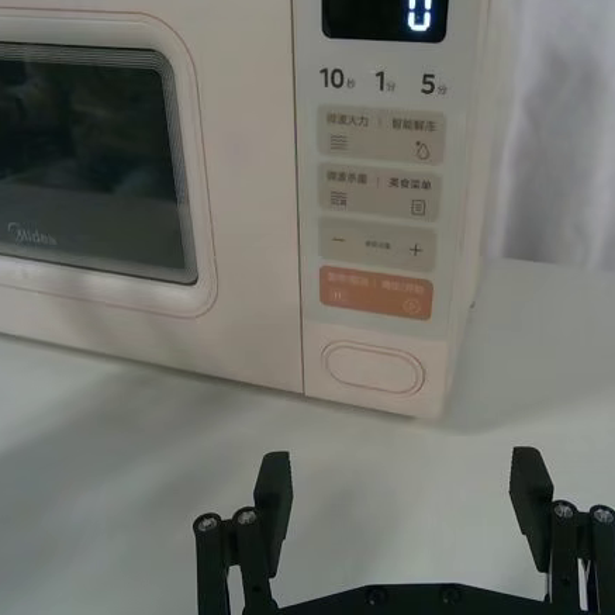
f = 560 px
How far away from the viewer does the button sit? Report lengths in cm. 30.3 cm
Along its longest axis, how long is the button? Report lengths in cm. 5.7 cm
